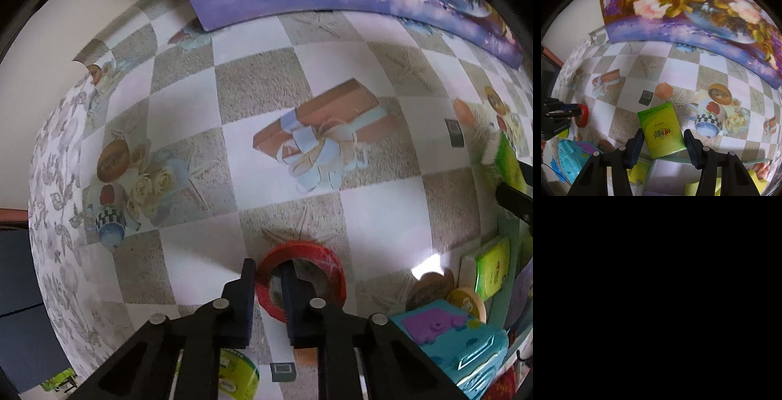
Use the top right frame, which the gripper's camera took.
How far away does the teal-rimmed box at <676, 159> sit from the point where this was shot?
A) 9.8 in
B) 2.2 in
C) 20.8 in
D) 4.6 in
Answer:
D) 4.6 in
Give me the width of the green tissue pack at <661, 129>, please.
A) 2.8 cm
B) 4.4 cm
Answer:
B) 4.4 cm
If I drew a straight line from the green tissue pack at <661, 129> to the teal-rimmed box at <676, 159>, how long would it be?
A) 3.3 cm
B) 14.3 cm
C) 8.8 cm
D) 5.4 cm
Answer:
D) 5.4 cm
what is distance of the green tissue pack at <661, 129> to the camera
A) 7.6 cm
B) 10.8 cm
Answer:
B) 10.8 cm
